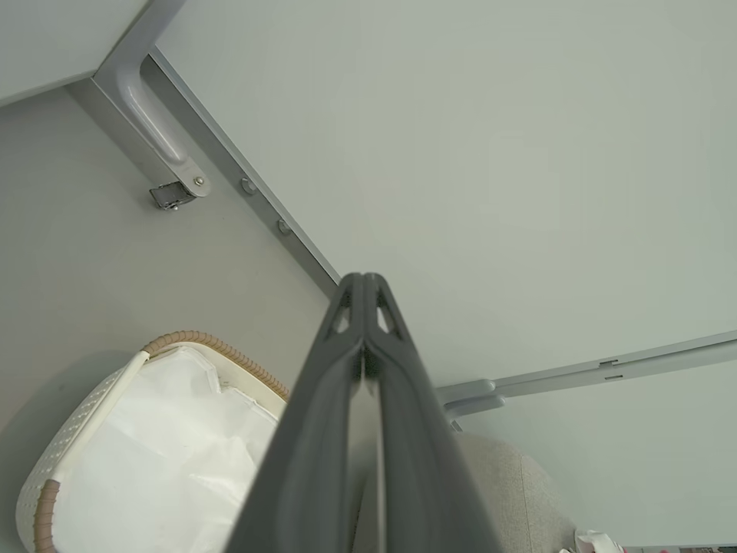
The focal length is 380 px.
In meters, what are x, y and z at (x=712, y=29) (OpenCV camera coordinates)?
(0.394, -0.282, 0.412)

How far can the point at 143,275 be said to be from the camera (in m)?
0.51

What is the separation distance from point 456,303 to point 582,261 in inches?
9.16

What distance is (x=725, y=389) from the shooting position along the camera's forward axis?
30.23 inches

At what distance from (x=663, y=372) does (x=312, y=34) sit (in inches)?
35.51

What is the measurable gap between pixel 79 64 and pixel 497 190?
583mm

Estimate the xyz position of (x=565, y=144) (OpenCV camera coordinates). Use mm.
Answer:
(277, -187, 531)

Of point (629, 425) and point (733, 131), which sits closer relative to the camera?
point (733, 131)

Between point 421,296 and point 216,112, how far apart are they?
500 millimetres

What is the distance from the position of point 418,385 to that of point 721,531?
1662 millimetres

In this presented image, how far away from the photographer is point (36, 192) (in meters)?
0.42

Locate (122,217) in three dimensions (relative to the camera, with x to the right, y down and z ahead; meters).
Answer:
(-0.345, -0.082, 0.505)

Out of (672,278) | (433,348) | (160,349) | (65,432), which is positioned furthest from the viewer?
(433,348)

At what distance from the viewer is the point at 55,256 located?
16.57 inches

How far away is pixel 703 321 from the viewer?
0.68 meters

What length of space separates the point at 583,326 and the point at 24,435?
2.804 ft

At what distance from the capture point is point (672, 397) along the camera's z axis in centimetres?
81.1

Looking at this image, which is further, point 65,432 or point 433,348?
point 433,348

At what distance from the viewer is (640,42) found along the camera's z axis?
43.6 cm

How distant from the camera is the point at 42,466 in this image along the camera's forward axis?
11.34 inches

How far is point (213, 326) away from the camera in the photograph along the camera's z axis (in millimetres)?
576

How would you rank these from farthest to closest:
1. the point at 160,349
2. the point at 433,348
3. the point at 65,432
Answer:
the point at 433,348
the point at 160,349
the point at 65,432
